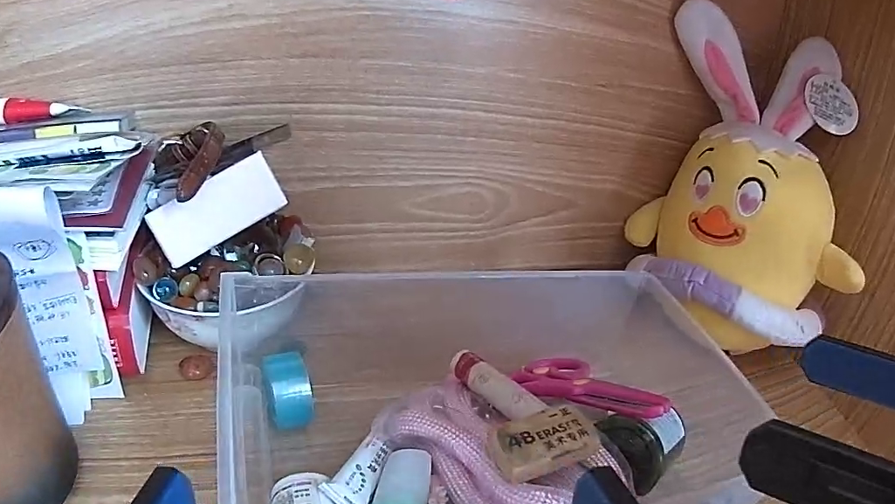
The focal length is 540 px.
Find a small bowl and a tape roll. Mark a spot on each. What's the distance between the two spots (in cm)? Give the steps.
Small bowl: at (265, 319), depth ≈ 27.1 cm
Tape roll: at (285, 369), depth ≈ 25.6 cm
Gap across the image ≈ 2.8 cm
Depth gap = 27.1 − 25.6 = 1.5 cm
Straight-line distance = √(gap across the image² + depth gap²) = √(2.8² + 1.5²) = 3.2 cm
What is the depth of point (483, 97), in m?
0.34
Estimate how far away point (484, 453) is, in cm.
20.3
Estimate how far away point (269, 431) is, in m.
0.28
